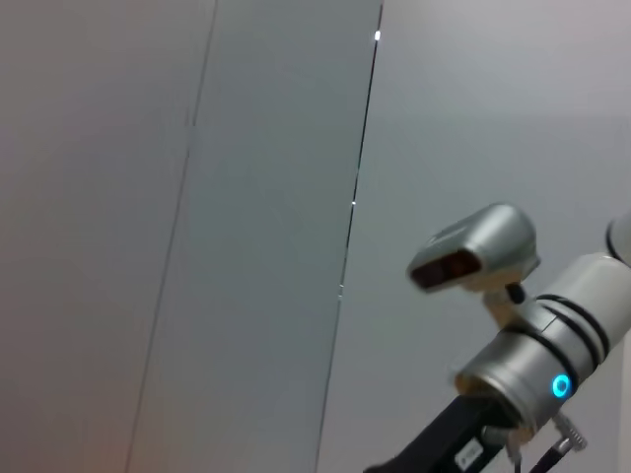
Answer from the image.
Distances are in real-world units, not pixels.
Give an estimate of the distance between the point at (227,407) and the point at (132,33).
417 millimeters
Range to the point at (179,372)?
629 millimeters
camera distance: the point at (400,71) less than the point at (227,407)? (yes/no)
no
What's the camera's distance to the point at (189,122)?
623 millimeters
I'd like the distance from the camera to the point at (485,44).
929 millimeters
